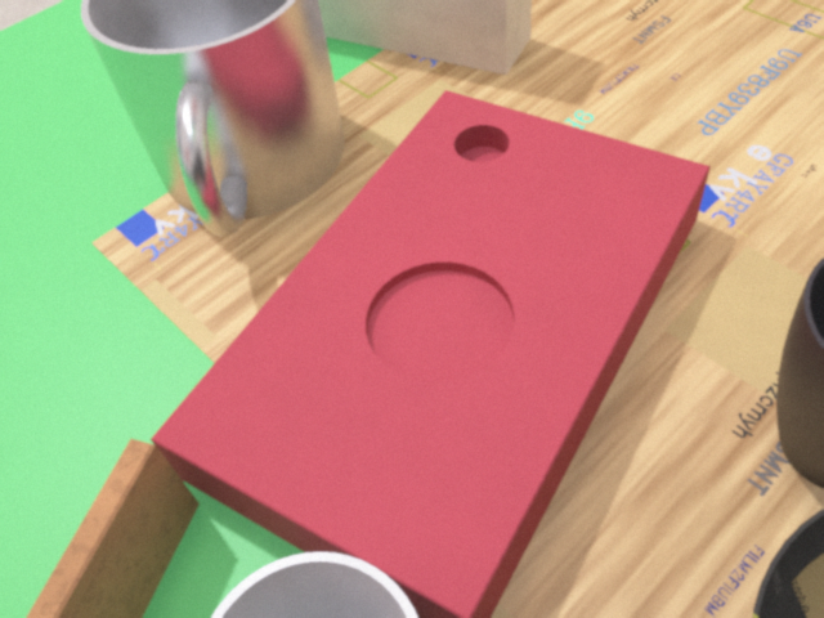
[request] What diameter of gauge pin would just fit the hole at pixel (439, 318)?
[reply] 4.5 cm
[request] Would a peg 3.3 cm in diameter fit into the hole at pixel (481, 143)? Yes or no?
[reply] no
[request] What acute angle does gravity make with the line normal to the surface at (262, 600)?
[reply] 87°
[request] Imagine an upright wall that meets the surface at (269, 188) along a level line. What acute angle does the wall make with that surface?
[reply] 2°
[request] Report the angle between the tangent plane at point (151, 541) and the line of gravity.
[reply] 0°
